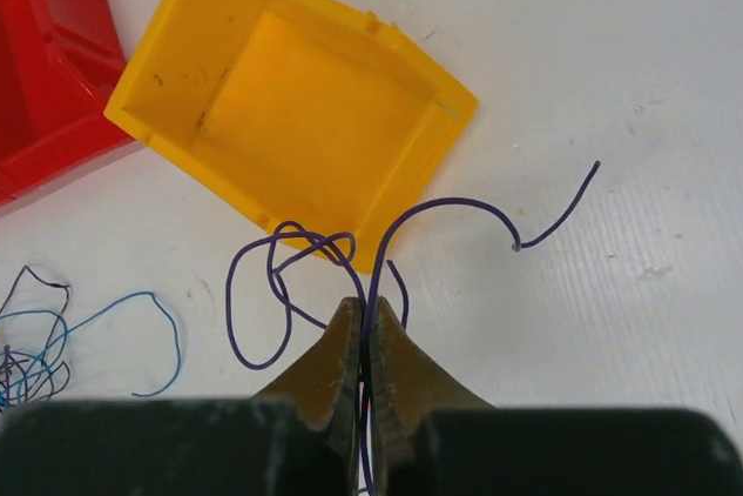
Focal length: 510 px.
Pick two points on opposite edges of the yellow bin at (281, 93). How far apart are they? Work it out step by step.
Real size ≈ 17.9 cm
Edge pixels: (157, 13), (422, 189)
Size in the image = √((422 − 157)² + (189 − 13)²) = 318 px
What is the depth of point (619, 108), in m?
0.290
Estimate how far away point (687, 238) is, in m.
0.280
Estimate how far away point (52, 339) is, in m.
0.407
